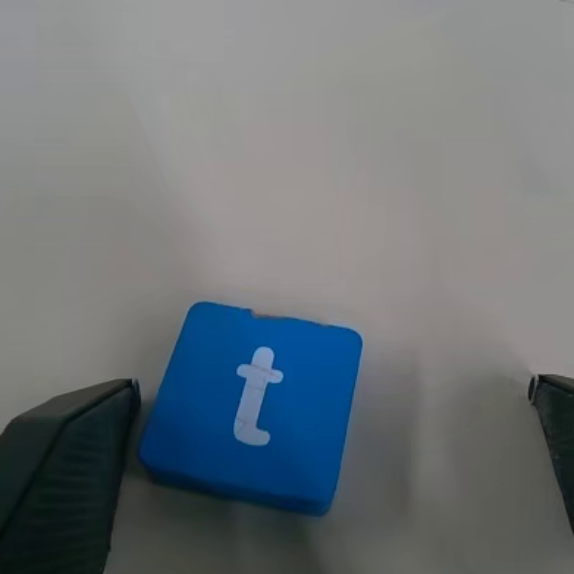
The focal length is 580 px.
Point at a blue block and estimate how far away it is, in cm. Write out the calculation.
Location: (250, 417)
Opposite edges: (160, 387), (347, 425)
Span in the image = √((347 - 160)² + (425 - 387)²) = 191 px
Real span ≈ 3.1 cm
Depth = focal length · real span / span in the image = 580 · 3.1 / 191 = 9.4 cm
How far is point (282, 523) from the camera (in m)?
0.100
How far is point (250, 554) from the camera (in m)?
0.098
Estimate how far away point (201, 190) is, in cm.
13.2
